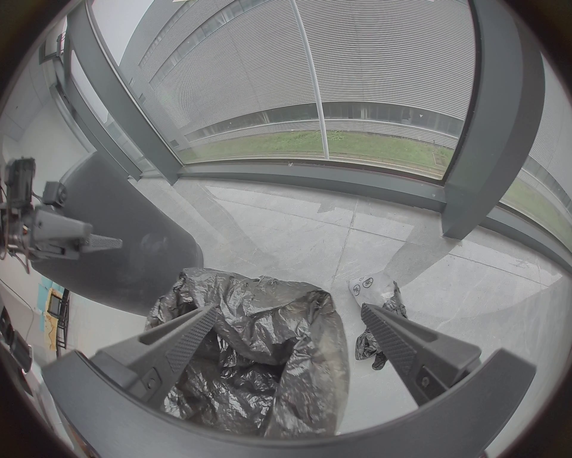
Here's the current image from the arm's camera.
> Tell me the distance from the viewpoint to the spot at pixel <384, 255>. In m, please. Round it.
0.33
> Which would the camera see as farther away: the spot at pixel <340, 241> or the spot at pixel <146, 176>?
spot at pixel <146, 176>
> Guess how far the spot at pixel <247, 115> is from the lens. In m, please. Round it.
0.45
> What's the range from the camera to the spot at pixel <426, 216> in m? Round it.
0.34
> Can you estimate how far the spot at pixel <384, 255> is from the spot at pixel <254, 93> in m? Round it.
0.58
> I want to know how far the spot at pixel <254, 93> is from the camera. In m, please. Round it.
0.37
